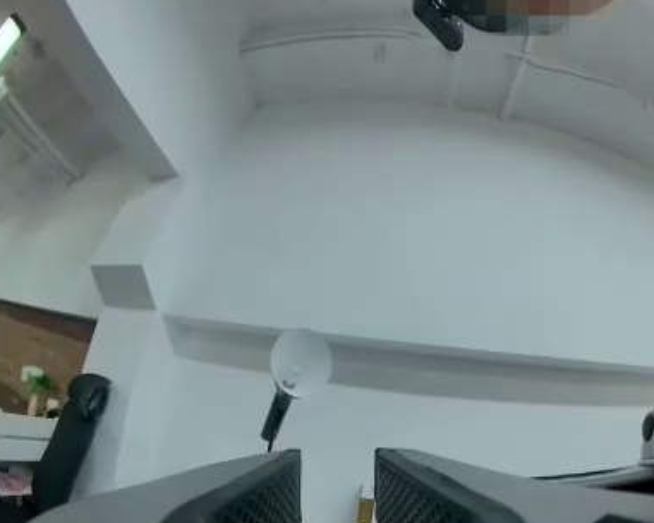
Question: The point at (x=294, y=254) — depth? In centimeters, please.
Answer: Maybe 105.8 cm.

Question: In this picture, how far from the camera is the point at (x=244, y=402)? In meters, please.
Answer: 0.890 m, roughly.

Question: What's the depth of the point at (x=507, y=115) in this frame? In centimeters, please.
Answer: Its depth is about 144.6 cm.

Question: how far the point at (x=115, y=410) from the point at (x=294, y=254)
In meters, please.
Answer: Straight line: 0.968 m.

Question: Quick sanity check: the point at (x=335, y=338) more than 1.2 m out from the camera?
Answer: No.

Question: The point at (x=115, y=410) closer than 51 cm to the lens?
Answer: No.

